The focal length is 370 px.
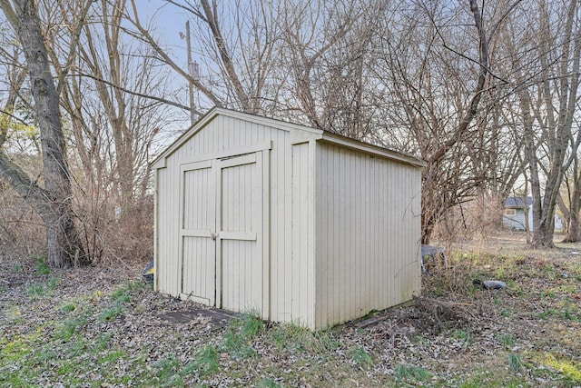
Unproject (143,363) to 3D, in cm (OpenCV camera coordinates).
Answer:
(-128, 148, 319)

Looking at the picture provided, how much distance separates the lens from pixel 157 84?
9.91 m

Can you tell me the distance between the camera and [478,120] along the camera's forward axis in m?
5.87

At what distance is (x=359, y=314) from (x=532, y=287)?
3.45 meters

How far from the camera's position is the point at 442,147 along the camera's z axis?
235 inches

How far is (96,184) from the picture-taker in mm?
7203

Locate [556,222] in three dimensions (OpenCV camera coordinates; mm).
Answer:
(17066, 1803, 23453)

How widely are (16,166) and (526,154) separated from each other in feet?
42.9

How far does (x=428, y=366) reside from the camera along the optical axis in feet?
10.0

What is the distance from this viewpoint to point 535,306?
4.83 m

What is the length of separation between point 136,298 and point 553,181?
11825 mm

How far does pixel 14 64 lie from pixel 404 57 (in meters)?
7.74

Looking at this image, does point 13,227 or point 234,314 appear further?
point 13,227

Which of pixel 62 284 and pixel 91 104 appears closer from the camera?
pixel 62 284

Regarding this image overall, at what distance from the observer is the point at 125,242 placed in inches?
309

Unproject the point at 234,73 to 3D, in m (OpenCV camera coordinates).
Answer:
(-1.28, -2.77, 8.41)

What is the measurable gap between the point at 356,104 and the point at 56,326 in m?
5.65

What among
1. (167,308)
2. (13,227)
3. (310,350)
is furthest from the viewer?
(13,227)

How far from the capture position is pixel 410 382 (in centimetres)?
280

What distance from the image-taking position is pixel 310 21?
7.75 m

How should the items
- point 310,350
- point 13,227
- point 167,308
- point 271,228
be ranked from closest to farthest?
point 310,350 → point 271,228 → point 167,308 → point 13,227

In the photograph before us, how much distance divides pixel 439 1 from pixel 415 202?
302cm
